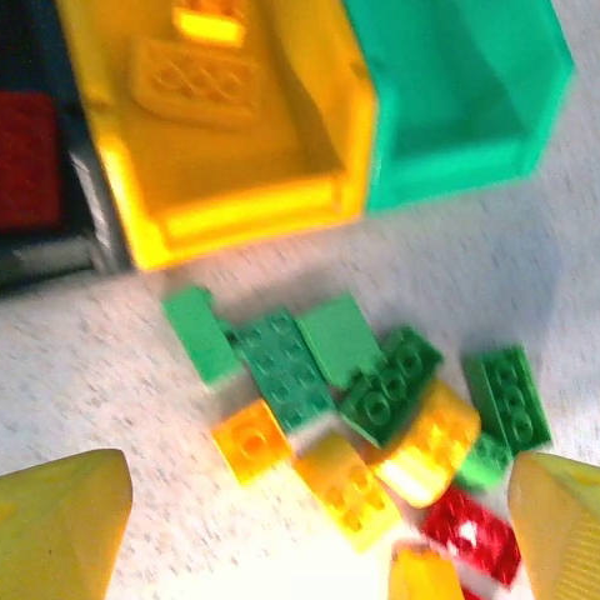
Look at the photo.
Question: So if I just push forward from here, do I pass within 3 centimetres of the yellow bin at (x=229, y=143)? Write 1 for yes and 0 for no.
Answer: 0

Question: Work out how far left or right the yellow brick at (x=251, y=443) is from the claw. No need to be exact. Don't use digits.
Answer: left by three centimetres

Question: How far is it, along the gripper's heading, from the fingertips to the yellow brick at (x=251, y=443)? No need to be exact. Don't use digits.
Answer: twelve centimetres

